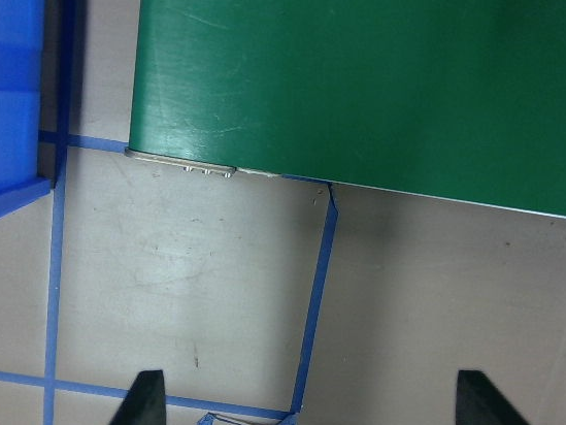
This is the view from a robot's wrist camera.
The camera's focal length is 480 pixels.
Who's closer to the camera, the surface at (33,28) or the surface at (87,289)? The surface at (33,28).
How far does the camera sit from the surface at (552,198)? Approximately 34.6 centimeters.
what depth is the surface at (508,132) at Approximately 33.5 centimeters.
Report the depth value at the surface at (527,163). Approximately 34.0 centimeters.
